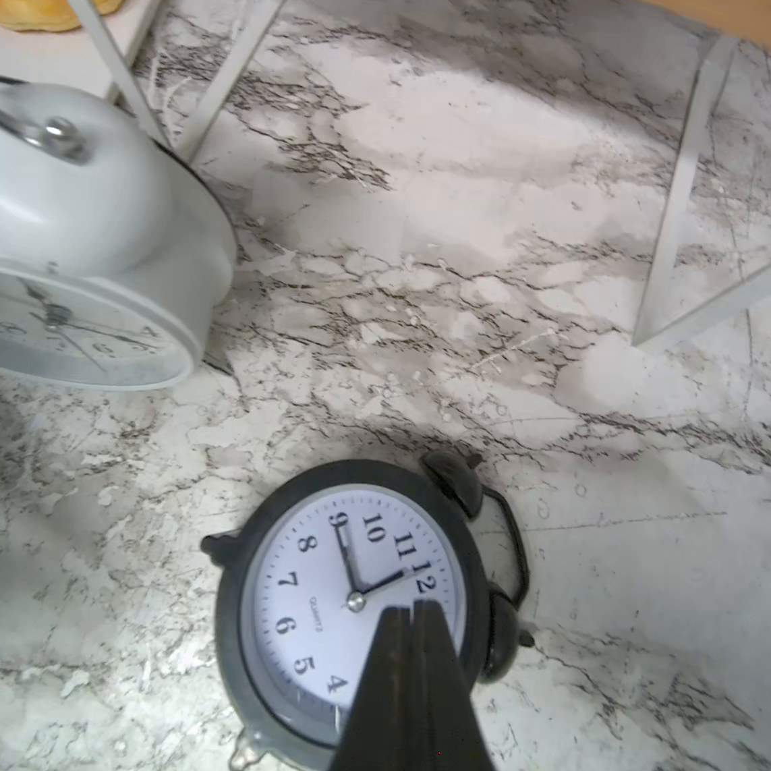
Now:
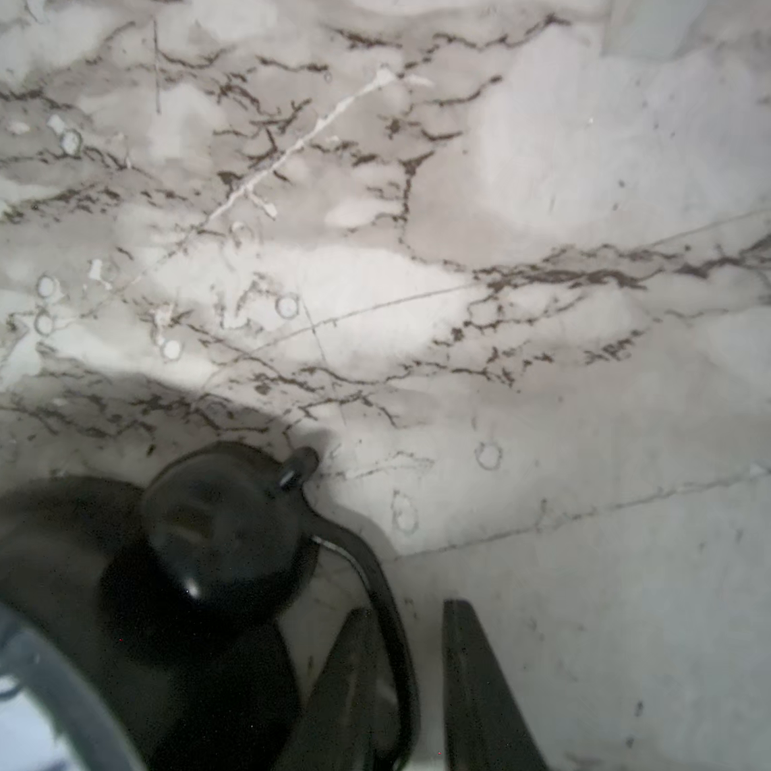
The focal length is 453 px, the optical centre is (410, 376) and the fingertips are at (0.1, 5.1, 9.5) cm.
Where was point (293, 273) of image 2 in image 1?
[505, 397]
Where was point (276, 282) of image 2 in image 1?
[498, 399]
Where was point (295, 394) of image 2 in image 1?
[500, 447]
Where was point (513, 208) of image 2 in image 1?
[596, 392]
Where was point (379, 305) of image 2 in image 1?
[540, 418]
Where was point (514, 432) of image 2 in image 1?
[591, 482]
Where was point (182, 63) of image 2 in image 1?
[468, 303]
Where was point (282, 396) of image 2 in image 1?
[494, 447]
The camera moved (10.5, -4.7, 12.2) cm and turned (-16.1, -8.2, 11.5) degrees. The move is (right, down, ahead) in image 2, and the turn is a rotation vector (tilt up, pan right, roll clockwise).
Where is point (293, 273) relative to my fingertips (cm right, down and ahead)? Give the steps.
Match in image 1: (505, 397)
Lens distortion: small
Corrected for the turn = (505, 397) rotated by (16.1, 8.2, -11.5) degrees = (569, 238)
Parallax in x = 569 - 293 = 276 px
Pixels from centre = 569 - 410 = 159 px
Depth = (focal length * move right - pixels from centre * move ahead) / parallax = (453 * 10.5 - 159 * 12.2) / 276 = (4756.5 - 1939.8) / 276 = 2816.7 / 276 = 10.2 cm
Right of the camera = (x - centre x) * depth / focal length = (293 - 410) * 10.2 / 453 = -2.6 cm
Down from the camera = (y - centre y) * depth / focal length = (273 - 376) * 10.2 / 453 = -2.3 cm
Offset = (right, down, depth) - fingertips = (-2.6, -2.3, 10.2) - (0.1, 5.1, 9.5) = (-2.7, -7.4, 0.7) cm
If I closed now, would that point be between the fingertips? no
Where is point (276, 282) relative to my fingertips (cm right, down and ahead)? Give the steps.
Match in image 1: (498, 399)
Lens distortion: small
Corrected for the turn = (498, 399) rotated by (16.1, 8.2, -11.5) degrees = (561, 242)
Parallax in x = 561 - 276 = 285 px
Pixels from centre = 561 - 410 = 151 px
Depth = (focal length * move right - pixels from centre * move ahead) / parallax = (453 * 10.5 - 151 * 12.2) / 285 = (4756.5 - 1842.2) / 285 = 2914.3 / 285 = 10.2 cm
Right of the camera = (x - centre x) * depth / focal length = (276 - 410) * 10.2 / 453 = -3.0 cm
Down from the camera = (y - centre y) * depth / focal length = (282 - 376) * 10.2 / 453 = -2.1 cm
Offset = (right, down, depth) - fingertips = (-3.0, -2.1, 10.2) - (0.1, 5.1, 9.5) = (-3.1, -7.2, 0.7) cm
If I closed now, would that point be between the fingertips? no
